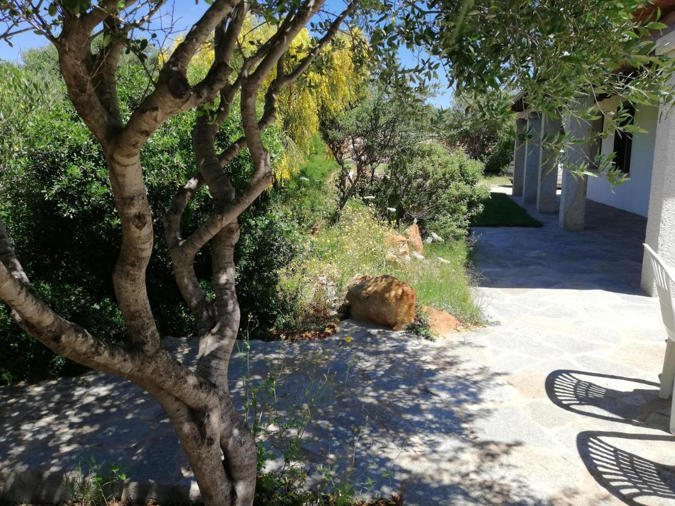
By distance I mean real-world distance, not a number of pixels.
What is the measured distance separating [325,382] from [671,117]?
5715mm

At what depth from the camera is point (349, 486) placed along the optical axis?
321 cm

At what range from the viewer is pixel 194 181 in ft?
10.6

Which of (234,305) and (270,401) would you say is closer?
(234,305)

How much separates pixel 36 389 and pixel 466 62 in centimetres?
457

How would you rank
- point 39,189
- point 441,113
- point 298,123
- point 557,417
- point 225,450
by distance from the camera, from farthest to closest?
point 298,123
point 39,189
point 557,417
point 441,113
point 225,450

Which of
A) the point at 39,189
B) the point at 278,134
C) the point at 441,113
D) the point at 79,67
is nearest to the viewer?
the point at 79,67

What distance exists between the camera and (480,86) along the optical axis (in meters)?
2.96

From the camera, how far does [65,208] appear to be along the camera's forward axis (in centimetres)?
507

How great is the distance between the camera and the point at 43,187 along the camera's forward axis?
5.09 meters

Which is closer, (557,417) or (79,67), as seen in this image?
(79,67)

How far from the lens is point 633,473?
11.8 ft

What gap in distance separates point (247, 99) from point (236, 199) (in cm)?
55

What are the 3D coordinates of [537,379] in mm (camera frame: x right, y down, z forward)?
(1874, 1189, 4969)

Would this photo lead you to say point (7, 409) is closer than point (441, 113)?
No

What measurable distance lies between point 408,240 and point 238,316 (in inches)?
251

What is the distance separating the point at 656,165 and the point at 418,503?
6198 mm

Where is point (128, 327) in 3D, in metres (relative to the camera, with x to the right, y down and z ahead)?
(-0.95, 0.34, 2.41)

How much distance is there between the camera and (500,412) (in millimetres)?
4379

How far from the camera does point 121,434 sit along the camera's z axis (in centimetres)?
399

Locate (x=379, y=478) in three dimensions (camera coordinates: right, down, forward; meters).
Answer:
(0.27, 1.45, 3.42)

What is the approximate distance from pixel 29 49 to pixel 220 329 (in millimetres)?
18531

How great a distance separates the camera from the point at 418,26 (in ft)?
12.1
